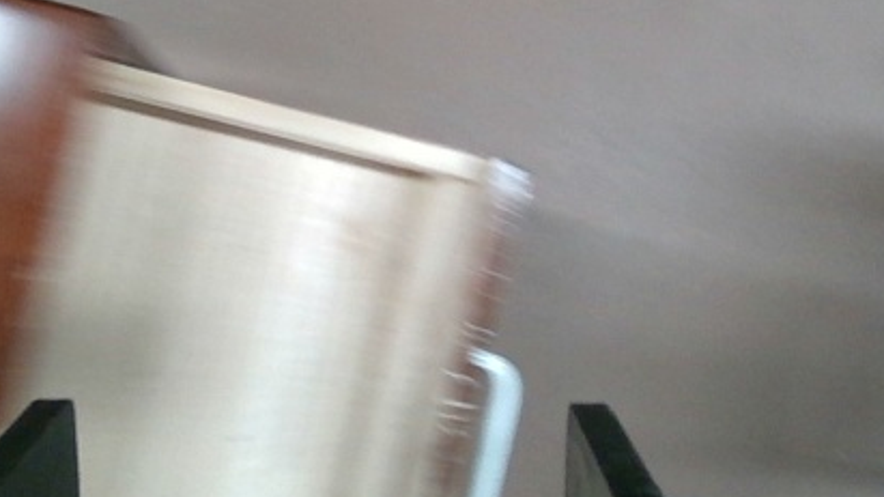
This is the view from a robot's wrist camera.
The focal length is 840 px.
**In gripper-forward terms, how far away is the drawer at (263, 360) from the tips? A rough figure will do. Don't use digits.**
nineteen centimetres

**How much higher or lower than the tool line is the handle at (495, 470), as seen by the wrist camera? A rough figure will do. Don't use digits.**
down: seventeen centimetres

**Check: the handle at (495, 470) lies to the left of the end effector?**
no

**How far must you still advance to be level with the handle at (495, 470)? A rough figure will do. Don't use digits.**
thirty-two centimetres

